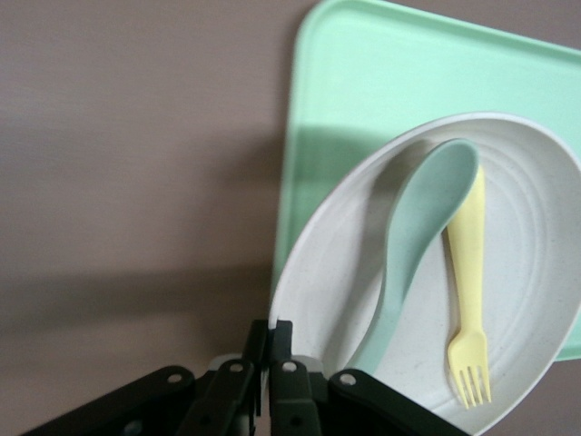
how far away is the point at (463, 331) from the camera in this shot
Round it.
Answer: I'd estimate 20cm.
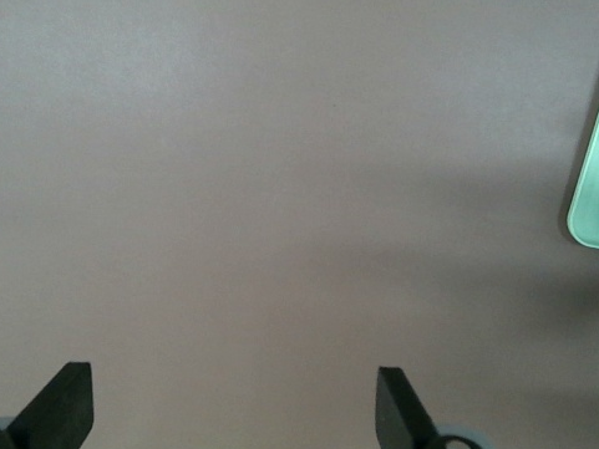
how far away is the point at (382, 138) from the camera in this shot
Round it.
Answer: I'd estimate 56cm.
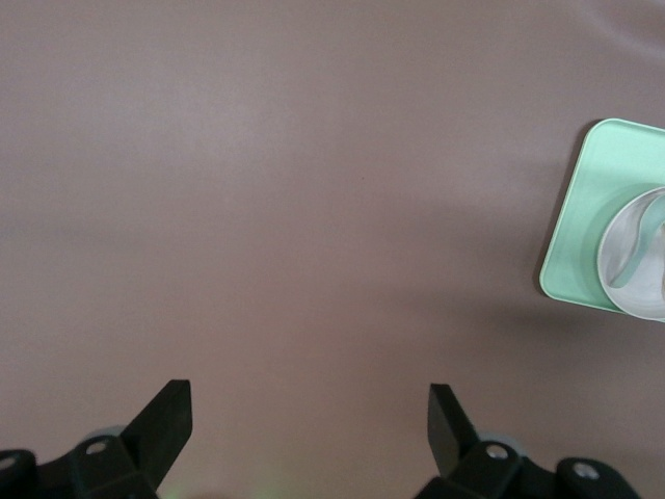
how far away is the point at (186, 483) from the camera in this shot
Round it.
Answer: I'd estimate 68cm.
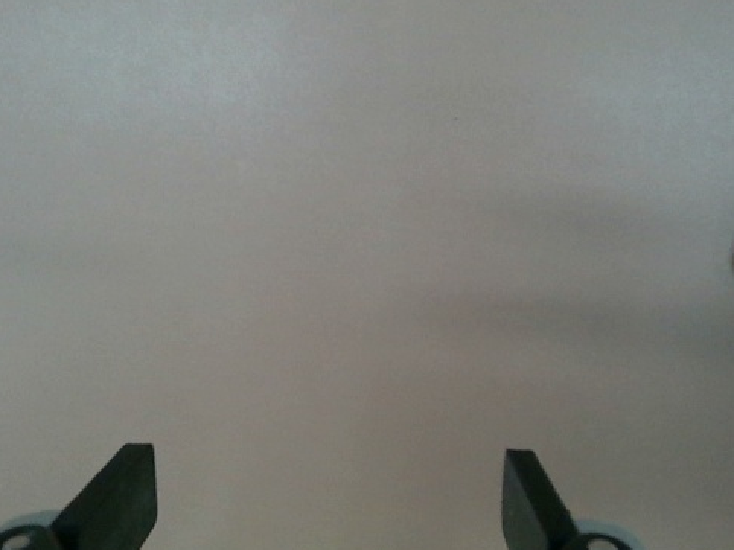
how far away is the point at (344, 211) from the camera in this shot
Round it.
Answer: I'd estimate 55cm.
